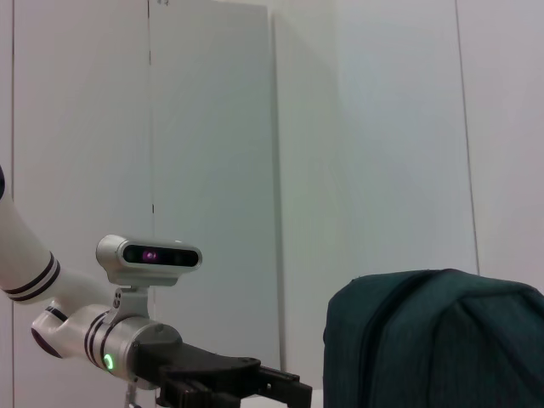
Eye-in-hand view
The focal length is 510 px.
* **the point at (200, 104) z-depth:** 1.6 metres
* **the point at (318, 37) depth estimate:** 1.3 metres
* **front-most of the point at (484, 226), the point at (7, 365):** The point at (484, 226)
